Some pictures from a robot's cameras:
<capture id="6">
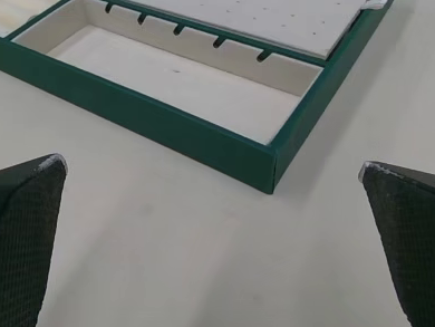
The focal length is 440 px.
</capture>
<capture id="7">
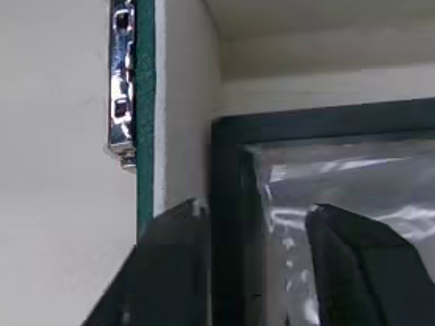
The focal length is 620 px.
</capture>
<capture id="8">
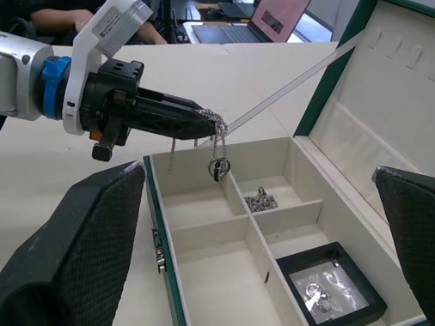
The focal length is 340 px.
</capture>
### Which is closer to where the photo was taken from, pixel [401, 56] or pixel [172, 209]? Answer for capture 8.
pixel [401, 56]

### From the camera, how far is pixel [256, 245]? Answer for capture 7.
127 millimetres

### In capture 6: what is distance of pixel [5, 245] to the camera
66 millimetres

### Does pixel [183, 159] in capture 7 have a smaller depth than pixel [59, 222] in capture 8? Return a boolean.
false

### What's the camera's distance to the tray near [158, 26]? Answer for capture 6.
210 millimetres

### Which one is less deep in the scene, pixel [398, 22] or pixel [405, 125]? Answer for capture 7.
pixel [405, 125]

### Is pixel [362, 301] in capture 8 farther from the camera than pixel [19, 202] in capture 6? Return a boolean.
true

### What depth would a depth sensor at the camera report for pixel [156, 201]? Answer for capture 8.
295 millimetres

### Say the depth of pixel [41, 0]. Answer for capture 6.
227 millimetres

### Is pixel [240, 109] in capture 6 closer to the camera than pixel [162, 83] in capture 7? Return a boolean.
false

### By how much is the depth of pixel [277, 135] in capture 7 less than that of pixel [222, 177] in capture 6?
43 millimetres

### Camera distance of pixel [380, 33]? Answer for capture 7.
156 millimetres

